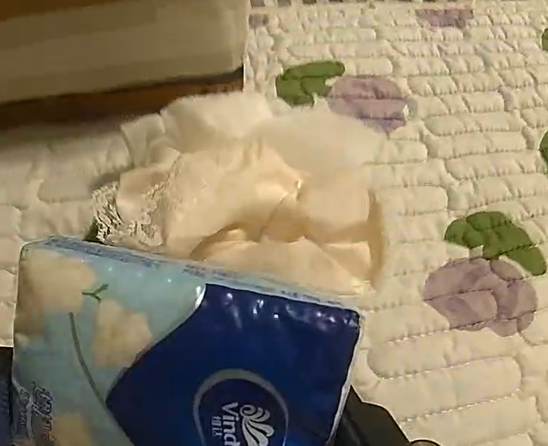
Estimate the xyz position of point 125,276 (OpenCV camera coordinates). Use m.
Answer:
(-0.029, 0.011, 0.088)

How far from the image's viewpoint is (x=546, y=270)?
18.0 centimetres

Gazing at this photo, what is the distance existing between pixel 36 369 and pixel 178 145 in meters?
0.100

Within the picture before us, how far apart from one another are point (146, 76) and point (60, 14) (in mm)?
48

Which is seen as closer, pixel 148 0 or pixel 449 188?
pixel 148 0

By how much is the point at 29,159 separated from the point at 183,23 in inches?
3.74

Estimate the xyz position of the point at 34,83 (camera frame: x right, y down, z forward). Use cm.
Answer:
(-10.3, -6.4, 18.1)

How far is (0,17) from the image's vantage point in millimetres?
150

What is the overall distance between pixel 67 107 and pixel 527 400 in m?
0.231

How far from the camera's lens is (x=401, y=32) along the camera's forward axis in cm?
27.0

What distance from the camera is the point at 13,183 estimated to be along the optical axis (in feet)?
0.608

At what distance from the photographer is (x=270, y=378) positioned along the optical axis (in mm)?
88

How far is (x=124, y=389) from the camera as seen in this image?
0.088 m

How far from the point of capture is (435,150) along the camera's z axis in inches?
8.78

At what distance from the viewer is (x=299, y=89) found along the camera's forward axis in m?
0.236

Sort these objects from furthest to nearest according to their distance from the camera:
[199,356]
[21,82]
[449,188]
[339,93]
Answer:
[339,93] → [449,188] → [21,82] → [199,356]

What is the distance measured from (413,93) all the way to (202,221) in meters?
0.162

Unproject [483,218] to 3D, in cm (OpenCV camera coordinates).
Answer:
(9.7, -0.3, 19.9)

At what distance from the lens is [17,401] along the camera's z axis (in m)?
0.088

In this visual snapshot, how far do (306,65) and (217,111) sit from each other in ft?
0.316

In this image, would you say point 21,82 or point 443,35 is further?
point 443,35

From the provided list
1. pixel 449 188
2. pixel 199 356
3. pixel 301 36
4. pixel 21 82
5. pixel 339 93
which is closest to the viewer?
pixel 199 356

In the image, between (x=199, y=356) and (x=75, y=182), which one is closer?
(x=199, y=356)
